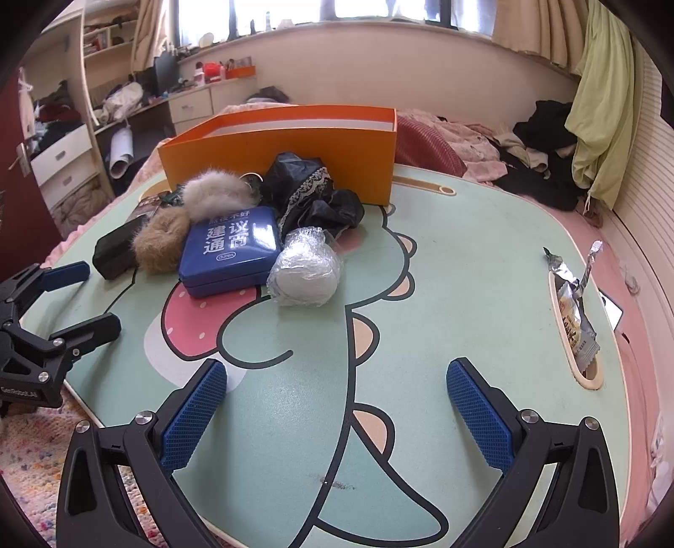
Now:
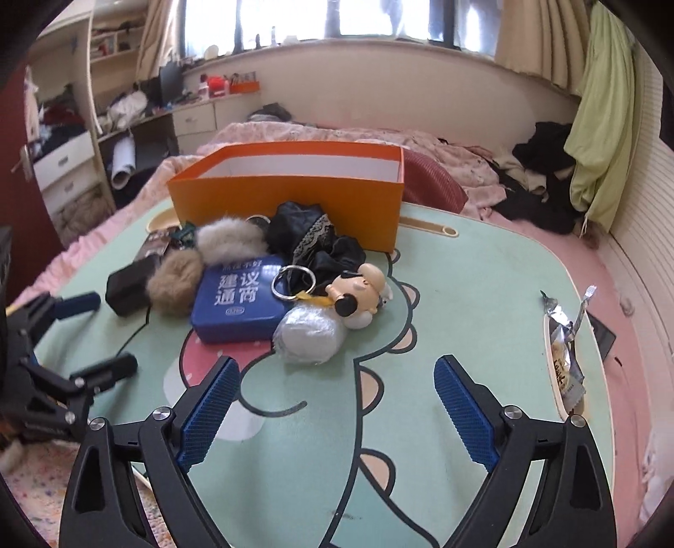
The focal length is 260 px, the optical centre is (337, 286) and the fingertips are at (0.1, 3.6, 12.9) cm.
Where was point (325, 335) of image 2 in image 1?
[324, 277]
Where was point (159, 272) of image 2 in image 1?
[146, 228]
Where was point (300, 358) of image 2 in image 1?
[297, 300]
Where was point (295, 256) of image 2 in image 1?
[290, 203]
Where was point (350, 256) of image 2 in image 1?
[348, 208]
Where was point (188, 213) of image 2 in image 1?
[178, 177]
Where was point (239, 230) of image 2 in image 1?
[224, 182]
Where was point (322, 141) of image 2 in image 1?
[316, 105]
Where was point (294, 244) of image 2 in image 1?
[290, 191]
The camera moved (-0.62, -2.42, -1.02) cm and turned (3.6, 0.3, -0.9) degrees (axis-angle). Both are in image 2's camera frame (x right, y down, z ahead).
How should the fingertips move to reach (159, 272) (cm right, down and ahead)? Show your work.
In image 1: (146, 228)
Lens distortion: too large to triangulate
Estimated depth ≈ 16.4 cm
Right of the camera ≈ -13.5 cm
Down from the camera ≈ -1.1 cm
Offset = (right, down, depth) − fingertips = (-13.5, -1.1, 16.4) − (0.1, 3.6, 12.9) = (-13.6, -4.7, 3.5) cm
Between the fingers? no
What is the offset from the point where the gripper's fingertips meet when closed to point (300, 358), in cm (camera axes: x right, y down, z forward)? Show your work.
In image 1: (297, 300)
Lens distortion: small
With the camera's turn undone = (297, 300) rotated by (-3.6, -0.3, 0.9) degrees = (295, 316)
Parallax in y = 316 − 358 = -42 px
Pixels from centre = 316 − 286 = 30 px
Depth = (focal length × move down − pixels from centre × move ahead) / parallax = (260 × (-2.42) − 30 × (-1.02)) / (-42) = (-629.2 − (-30.6)) / (-42) = -598.6 / (-42) = 14.3 cm
Right of the camera ≈ -2.1 cm
Down from the camera ≈ 4.1 cm
Offset = (right, down, depth) − fingertips = (-2.1, 4.1, 14.3) − (0.1, 3.6, 12.9) = (-2.2, 0.5, 1.4) cm
Between the fingers? maybe
